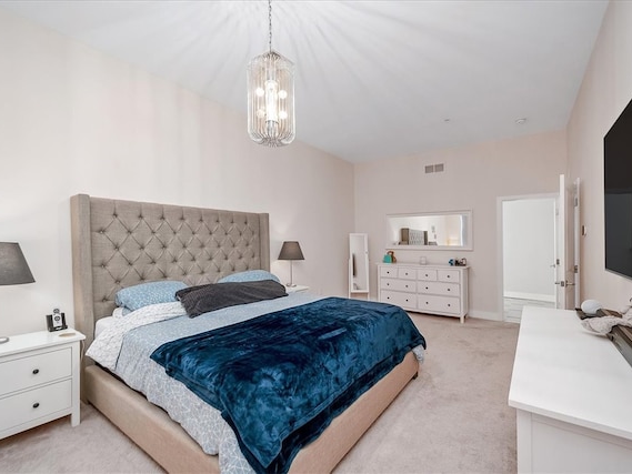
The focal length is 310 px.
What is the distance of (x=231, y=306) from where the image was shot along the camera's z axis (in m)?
2.61

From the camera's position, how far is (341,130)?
13.7 feet

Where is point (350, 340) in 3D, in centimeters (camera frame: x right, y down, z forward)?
(21, 63, 188)

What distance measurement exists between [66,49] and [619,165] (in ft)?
11.7

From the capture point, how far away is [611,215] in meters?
1.48

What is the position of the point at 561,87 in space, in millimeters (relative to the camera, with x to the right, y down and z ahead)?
(2394, -1460, 2959)

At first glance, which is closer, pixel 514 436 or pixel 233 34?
pixel 514 436

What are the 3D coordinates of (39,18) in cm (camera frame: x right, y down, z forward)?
(-192, -152, 222)

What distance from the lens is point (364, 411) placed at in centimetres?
189

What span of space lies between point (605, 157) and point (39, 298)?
3.65 m

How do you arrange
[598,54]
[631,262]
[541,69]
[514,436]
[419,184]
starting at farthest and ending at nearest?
[419,184] > [541,69] > [598,54] > [514,436] > [631,262]

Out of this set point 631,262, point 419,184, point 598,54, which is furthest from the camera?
point 419,184

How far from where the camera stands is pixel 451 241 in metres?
4.97

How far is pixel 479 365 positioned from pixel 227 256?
278cm

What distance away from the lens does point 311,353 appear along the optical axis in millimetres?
1617

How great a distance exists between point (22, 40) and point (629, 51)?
3.73 metres

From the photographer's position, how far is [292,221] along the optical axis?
14.4ft

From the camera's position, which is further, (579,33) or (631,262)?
(579,33)

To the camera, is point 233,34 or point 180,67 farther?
point 180,67

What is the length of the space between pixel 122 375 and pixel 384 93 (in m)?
3.23

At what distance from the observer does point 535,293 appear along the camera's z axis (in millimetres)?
6153

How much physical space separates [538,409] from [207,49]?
2.98m

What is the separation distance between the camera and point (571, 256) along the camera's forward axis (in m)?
2.76
